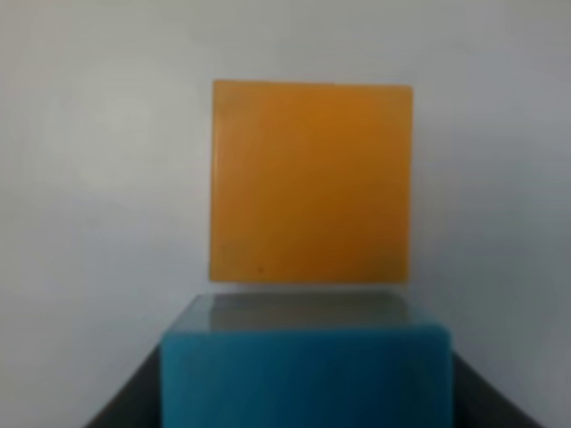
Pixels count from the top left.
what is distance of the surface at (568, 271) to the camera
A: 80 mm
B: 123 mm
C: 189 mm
C
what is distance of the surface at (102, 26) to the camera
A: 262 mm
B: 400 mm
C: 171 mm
C
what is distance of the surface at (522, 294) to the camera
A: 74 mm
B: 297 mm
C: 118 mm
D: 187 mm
D
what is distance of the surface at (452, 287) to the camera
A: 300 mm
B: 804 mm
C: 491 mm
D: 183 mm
D
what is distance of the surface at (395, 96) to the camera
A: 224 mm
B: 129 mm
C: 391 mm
B
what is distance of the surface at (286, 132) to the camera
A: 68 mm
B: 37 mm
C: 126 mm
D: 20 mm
C
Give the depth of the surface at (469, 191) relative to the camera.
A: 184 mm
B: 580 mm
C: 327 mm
A
